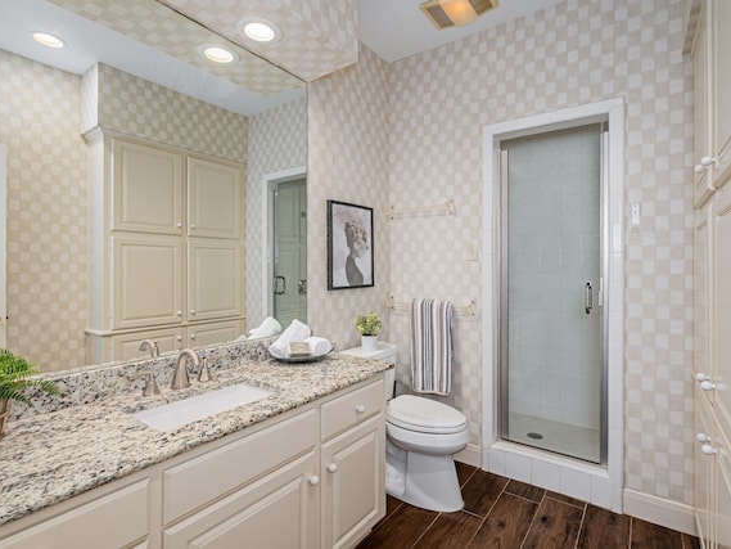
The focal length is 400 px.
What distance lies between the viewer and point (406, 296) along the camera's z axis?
2909 mm

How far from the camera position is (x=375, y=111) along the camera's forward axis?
9.37 ft

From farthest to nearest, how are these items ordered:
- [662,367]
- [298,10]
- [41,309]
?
1. [662,367]
2. [298,10]
3. [41,309]

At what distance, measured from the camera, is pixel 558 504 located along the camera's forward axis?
7.25 ft

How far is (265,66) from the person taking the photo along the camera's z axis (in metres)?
2.00

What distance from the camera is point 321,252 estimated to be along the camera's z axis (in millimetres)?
2396

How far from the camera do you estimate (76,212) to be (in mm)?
1376

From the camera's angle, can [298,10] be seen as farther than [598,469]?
No

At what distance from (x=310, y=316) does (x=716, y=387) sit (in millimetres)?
1785

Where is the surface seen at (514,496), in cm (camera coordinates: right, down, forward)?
(84, 126, 229)

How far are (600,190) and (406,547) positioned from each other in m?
2.16

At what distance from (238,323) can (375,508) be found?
1.09 metres

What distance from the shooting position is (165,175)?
1.63 m

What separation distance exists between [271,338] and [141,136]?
1093 millimetres

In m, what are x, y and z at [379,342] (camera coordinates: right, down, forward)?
(0.10, 0.47, 2.81)

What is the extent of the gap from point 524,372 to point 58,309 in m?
2.52

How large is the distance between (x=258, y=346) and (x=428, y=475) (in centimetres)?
116

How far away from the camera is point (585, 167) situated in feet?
7.97

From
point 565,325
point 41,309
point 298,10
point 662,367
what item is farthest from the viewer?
point 565,325

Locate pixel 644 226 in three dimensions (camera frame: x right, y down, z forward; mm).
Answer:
(1427, -244, 2078)

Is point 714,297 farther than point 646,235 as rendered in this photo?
No

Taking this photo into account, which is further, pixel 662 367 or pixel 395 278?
pixel 395 278

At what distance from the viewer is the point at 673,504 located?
2.01m
